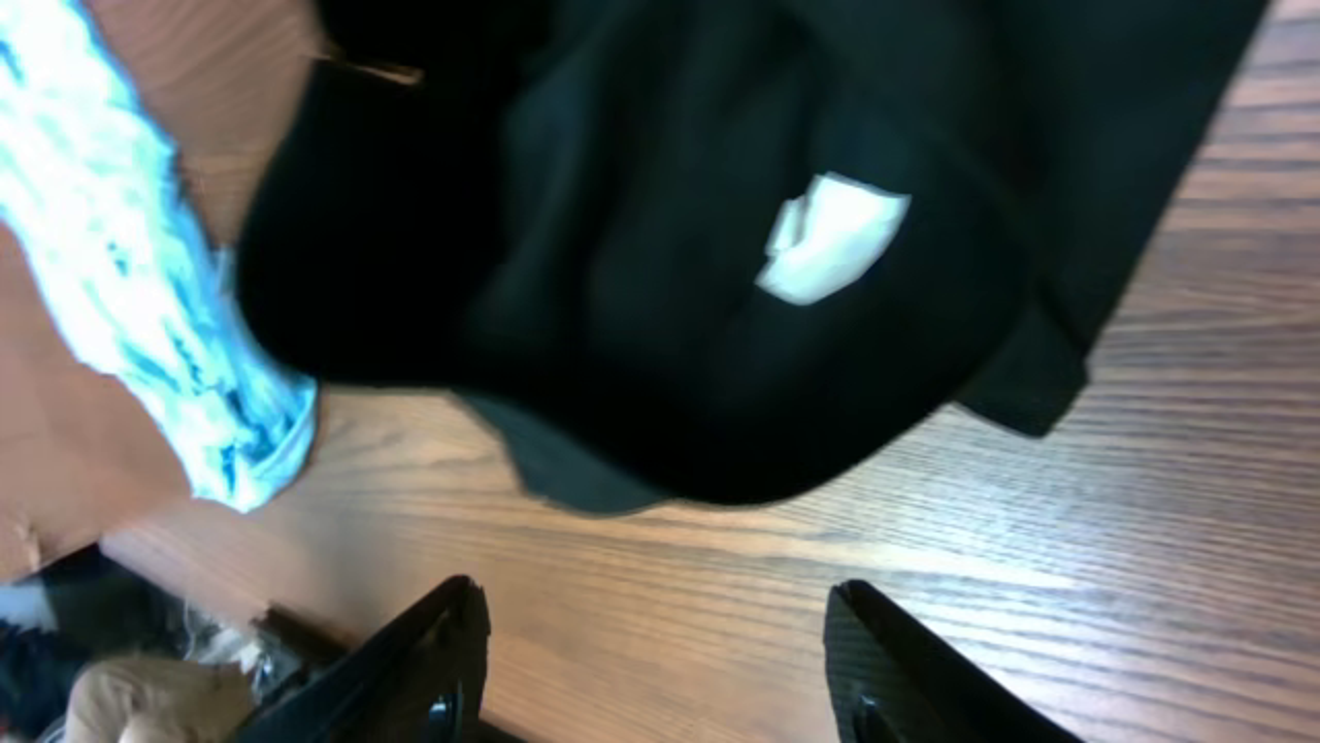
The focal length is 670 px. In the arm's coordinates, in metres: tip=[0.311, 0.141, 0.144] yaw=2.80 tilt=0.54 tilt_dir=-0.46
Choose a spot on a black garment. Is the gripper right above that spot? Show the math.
Black garment: at (607, 91)
Going straight down, the gripper lands at: (896, 333)
Error right in the picture ≈ -0.098 m
Error up in the picture ≈ 0.072 m
Picture right, in the arm's axes = (cos(yaw), sin(yaw)) = (cos(2.80), sin(2.80)) = (-0.942, 0.335)
Picture up, in the arm's axes = (-sin(yaw), cos(yaw)) = (-0.335, -0.942)
Move = error right · picture right + error up · picture up = -0.098 · (-0.942, 0.335) + 0.072 · (-0.335, -0.942) = (0.068, -0.101) m
New position = tip + move = (0.311, 0.141) + (0.068, -0.101) = (0.379, 0.040) m
Length of the move = √(0.068² + (-0.101)²) = 0.122 m
Lined up (within 0.02 m)? 0.122 ≥ 0.02, so no
